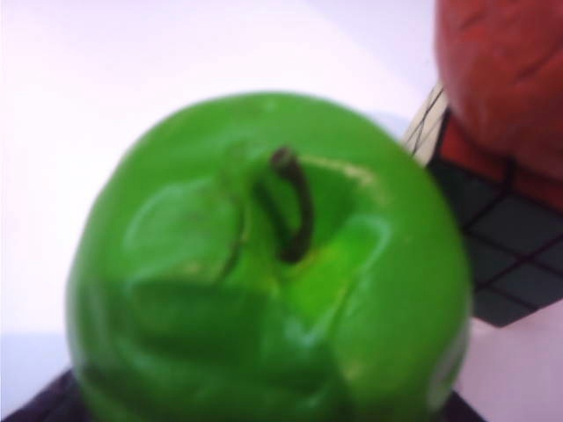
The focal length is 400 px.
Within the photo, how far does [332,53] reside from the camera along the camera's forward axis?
20.2 centimetres

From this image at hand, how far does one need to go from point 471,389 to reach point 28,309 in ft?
0.44

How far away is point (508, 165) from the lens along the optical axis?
9.7 cm

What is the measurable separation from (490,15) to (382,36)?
16.1 centimetres

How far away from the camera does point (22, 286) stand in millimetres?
115

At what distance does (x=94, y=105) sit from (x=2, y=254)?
0.07m

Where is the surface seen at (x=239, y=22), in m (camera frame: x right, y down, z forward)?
(-0.024, -0.094, 0.199)

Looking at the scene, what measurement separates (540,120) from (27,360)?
0.434ft

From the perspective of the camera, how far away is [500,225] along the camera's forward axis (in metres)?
0.10

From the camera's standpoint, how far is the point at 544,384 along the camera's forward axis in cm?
13.3

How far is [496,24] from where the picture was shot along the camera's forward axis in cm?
7.0

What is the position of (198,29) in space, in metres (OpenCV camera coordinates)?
(-0.043, -0.086, 0.190)

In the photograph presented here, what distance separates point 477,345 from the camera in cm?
13.5

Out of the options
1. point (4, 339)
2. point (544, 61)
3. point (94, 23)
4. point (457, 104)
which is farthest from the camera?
point (94, 23)

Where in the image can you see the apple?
[263,265]

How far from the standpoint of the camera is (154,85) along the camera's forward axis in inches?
6.53

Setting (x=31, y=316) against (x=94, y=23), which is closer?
(x=31, y=316)

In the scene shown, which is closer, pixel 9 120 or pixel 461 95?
pixel 461 95
